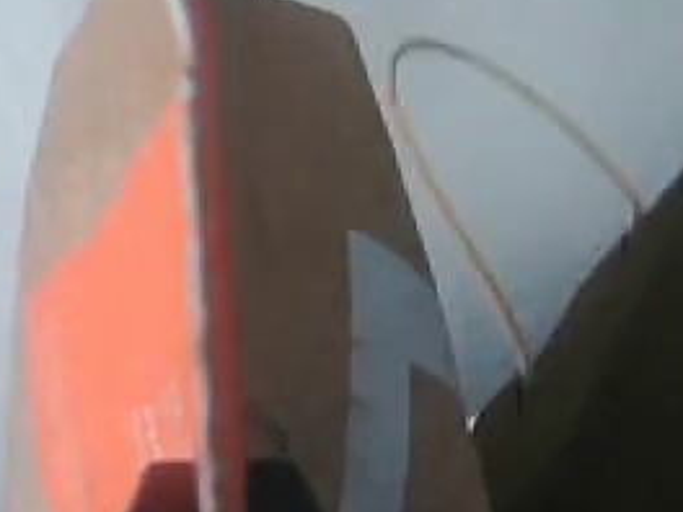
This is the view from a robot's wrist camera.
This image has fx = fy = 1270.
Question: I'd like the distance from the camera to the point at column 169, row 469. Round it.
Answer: 11 cm

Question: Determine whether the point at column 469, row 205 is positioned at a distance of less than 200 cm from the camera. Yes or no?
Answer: Yes

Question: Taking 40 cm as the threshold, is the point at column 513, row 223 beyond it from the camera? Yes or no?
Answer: Yes

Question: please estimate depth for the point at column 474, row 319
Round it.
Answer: 79 cm

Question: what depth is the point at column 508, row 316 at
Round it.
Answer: 79 cm

